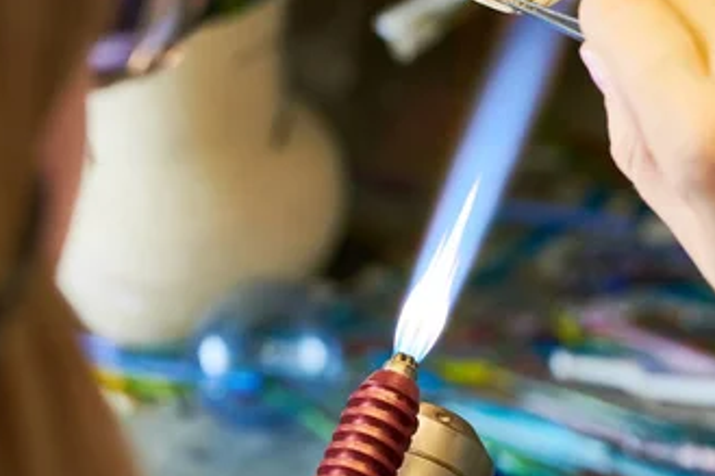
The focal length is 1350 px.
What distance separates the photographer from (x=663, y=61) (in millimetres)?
362

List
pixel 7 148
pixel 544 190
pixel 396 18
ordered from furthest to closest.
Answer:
1. pixel 544 190
2. pixel 396 18
3. pixel 7 148

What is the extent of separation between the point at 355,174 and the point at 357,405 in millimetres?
527

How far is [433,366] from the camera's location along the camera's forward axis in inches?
26.6

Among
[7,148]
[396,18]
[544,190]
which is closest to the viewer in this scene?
[7,148]

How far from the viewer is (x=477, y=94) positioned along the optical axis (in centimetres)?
95

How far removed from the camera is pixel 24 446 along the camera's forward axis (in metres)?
0.26

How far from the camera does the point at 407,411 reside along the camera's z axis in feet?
1.22

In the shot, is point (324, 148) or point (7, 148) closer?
point (7, 148)

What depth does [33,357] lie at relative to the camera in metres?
0.27

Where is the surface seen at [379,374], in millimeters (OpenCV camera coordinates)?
(6, 38, 377)

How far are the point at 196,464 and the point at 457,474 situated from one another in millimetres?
285

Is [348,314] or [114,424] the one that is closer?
[114,424]

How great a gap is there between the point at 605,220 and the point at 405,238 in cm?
12

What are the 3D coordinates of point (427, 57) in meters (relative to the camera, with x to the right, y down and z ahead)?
(0.05, -0.13, 0.99)

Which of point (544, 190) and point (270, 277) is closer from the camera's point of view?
point (270, 277)

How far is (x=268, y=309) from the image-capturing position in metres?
0.67

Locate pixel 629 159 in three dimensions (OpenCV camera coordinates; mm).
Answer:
(84, -24, 414)

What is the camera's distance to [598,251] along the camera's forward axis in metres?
0.77

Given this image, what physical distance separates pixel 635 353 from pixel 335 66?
33cm

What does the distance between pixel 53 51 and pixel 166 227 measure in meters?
0.44

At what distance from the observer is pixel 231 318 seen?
668 millimetres

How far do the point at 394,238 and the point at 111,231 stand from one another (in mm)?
196
